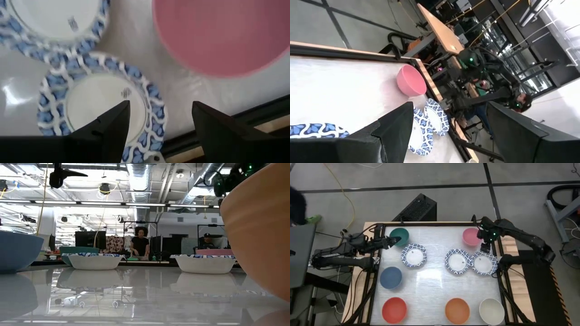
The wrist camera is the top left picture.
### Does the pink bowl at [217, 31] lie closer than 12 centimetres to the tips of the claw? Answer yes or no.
no

